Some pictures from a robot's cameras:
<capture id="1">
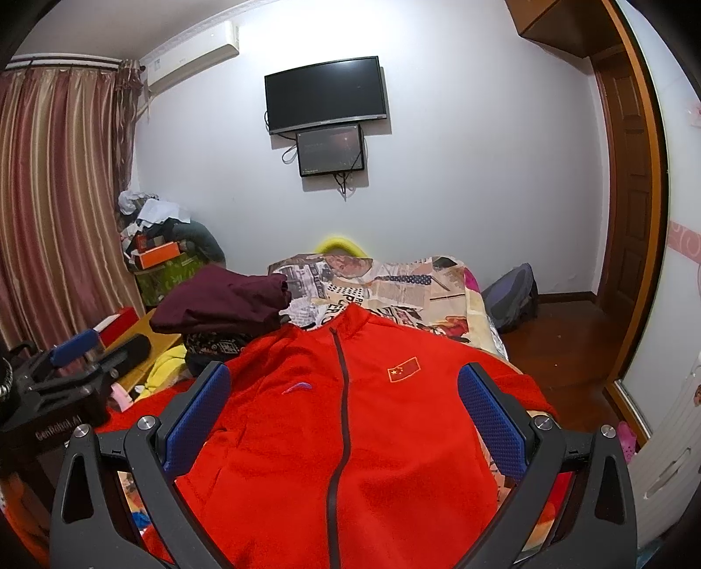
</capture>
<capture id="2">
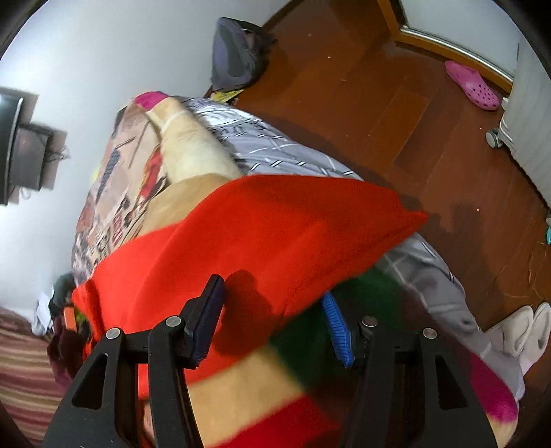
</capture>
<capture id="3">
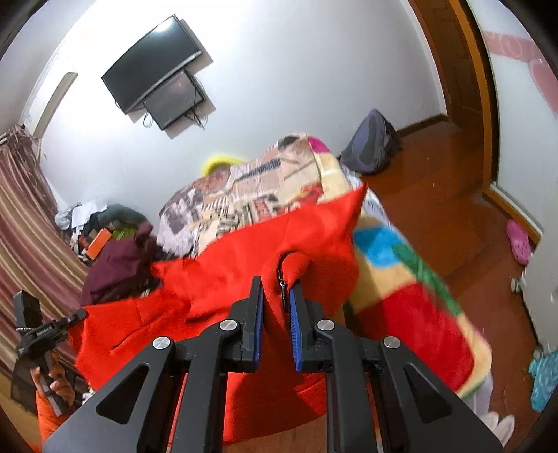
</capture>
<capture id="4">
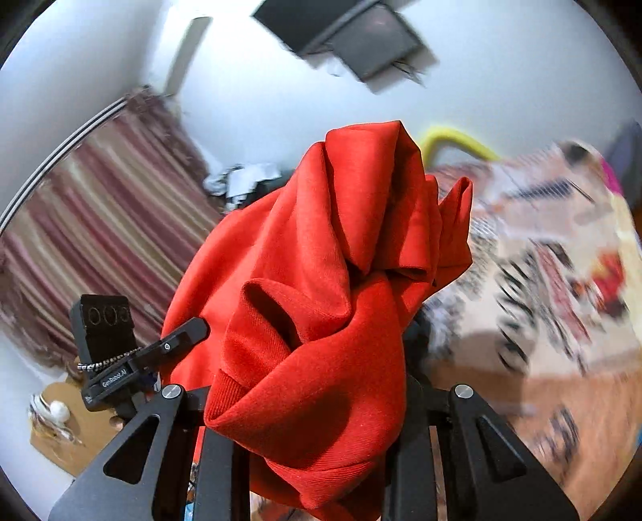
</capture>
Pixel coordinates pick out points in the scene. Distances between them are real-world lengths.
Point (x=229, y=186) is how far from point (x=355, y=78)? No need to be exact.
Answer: Roughly 1114 millimetres
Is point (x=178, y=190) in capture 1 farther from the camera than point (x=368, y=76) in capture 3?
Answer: Yes
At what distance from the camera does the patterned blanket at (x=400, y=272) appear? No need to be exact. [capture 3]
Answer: Roughly 267 millimetres
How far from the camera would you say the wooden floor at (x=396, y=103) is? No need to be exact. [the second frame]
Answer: Roughly 542 millimetres
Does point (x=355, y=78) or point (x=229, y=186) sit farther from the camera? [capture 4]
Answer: Point (x=229, y=186)
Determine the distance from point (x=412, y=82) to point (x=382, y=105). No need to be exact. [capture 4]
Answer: Roughly 232 millimetres
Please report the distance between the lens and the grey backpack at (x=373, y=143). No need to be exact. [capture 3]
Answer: Roughly 1228 millimetres
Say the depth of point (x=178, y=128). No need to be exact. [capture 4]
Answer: Roughly 1688 millimetres
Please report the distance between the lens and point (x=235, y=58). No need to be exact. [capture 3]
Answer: Roughly 1081 millimetres
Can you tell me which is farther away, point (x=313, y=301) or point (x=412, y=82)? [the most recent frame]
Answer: Point (x=412, y=82)
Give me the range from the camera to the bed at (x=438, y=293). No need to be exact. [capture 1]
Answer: Roughly 884 millimetres
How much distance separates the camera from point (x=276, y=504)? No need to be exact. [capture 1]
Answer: Roughly 215 millimetres
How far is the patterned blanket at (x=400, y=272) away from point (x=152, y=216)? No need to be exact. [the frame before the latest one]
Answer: Roughly 1970 millimetres
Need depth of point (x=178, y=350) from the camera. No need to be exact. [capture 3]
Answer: Roughly 69 millimetres
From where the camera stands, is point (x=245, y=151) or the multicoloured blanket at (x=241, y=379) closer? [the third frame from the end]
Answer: The multicoloured blanket at (x=241, y=379)
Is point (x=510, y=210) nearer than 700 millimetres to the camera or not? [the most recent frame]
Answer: Yes
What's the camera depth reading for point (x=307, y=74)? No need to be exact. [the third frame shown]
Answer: Roughly 1192 millimetres
